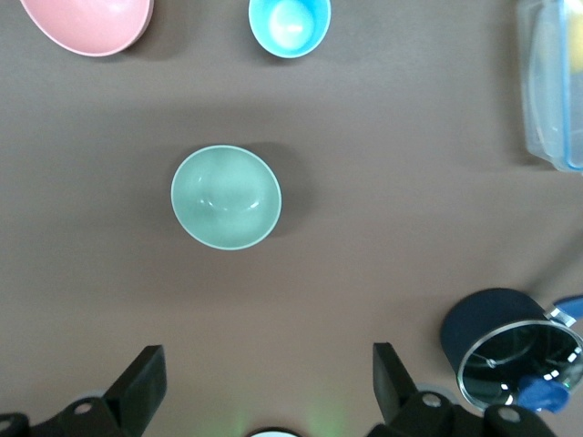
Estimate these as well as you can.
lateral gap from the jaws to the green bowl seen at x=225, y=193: 77mm to the left.
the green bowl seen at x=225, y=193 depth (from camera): 470mm.
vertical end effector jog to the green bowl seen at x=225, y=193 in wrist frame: 59mm up.
